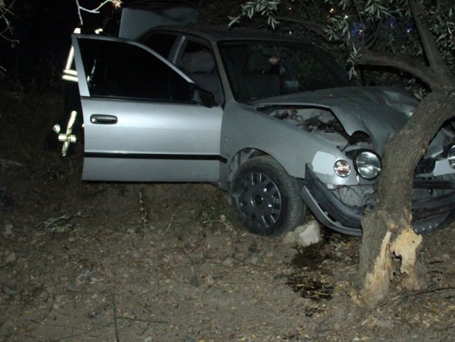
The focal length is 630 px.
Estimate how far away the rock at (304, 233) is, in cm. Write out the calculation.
Edges: (282, 242), (319, 224)
Physical span ≈ 34.5 cm
Span in the image = √((319 − 282)² + (242 − 224)²) = 41 px
Depth = focal length × physical span ÷ span in the image = 630 × 34.5 ÷ 41 = 530.1 cm
